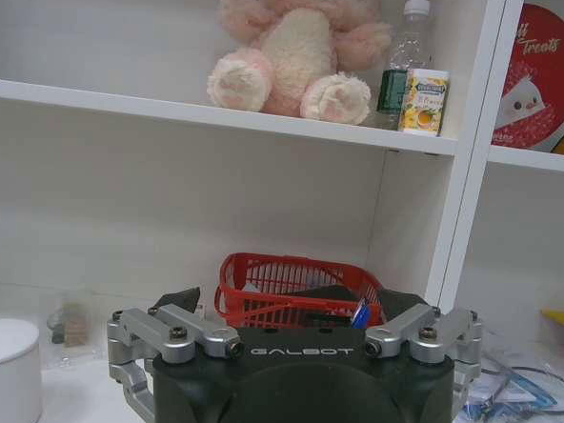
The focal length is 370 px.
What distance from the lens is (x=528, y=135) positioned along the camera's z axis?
588 mm

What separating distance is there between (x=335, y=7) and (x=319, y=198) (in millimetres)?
305

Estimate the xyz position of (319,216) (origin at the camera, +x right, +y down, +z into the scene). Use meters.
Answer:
(0.068, 0.010, 0.679)

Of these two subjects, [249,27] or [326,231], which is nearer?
[249,27]

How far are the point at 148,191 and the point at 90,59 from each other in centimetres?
23.9

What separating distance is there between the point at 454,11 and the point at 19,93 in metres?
0.516

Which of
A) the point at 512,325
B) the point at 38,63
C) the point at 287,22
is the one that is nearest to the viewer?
the point at 287,22

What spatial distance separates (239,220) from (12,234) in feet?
1.350

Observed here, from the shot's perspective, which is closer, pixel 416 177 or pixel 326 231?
pixel 416 177

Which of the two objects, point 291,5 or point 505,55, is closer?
point 505,55

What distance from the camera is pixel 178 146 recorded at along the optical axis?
0.641 meters

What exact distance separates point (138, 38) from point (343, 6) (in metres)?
0.335

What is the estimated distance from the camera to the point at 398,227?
567 mm

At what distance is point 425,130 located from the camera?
0.460 metres

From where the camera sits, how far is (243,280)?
0.665 metres

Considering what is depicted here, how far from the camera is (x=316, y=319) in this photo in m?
0.491

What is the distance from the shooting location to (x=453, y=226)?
440 millimetres

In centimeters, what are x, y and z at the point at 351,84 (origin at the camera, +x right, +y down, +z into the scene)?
(7.8, -14.4, 42.3)

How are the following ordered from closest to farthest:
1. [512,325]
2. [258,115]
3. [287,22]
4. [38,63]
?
[258,115] → [287,22] → [38,63] → [512,325]

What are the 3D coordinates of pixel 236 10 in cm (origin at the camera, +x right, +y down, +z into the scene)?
(-6.1, -27.2, 49.9)

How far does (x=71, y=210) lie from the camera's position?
2.138 feet

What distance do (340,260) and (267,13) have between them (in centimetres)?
42.9

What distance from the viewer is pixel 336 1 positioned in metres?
0.506
